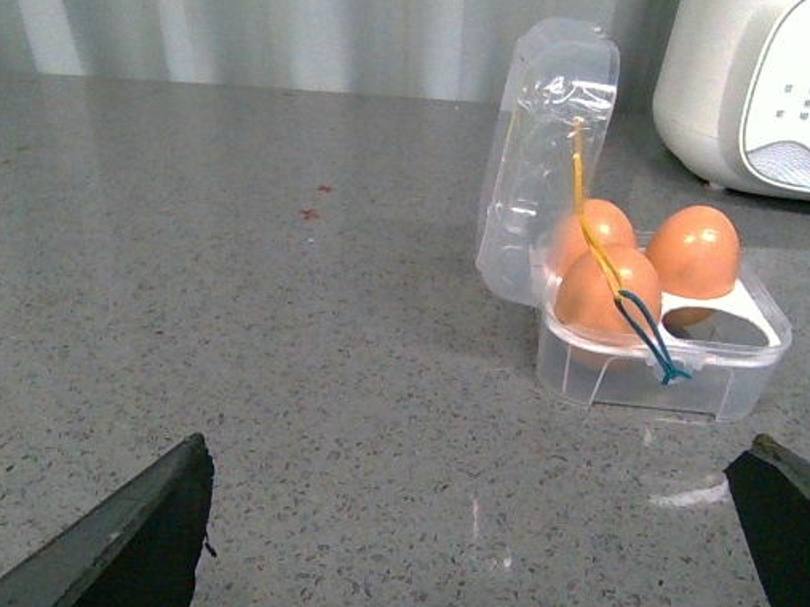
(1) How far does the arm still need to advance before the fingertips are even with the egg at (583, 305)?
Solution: Roughly 0.149 m ahead of the tips.
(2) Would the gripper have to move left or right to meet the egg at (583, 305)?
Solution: Right!
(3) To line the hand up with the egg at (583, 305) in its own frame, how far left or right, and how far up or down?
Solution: You'd move 0.060 m right and 0.053 m down.
